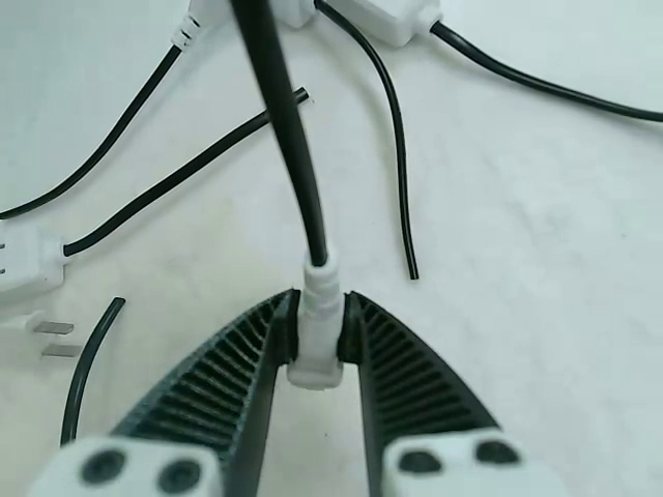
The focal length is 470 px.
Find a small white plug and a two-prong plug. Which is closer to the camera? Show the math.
Small white plug: pixel (315, 342), depth ≈ 12.7 cm
Two-prong plug: pixel (15, 340), depth ≈ 19.7 cm
Depths: 12.7 < 19.7
Closer: small white plug
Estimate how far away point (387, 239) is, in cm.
18.6
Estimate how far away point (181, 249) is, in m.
0.209
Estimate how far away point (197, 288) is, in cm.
20.2
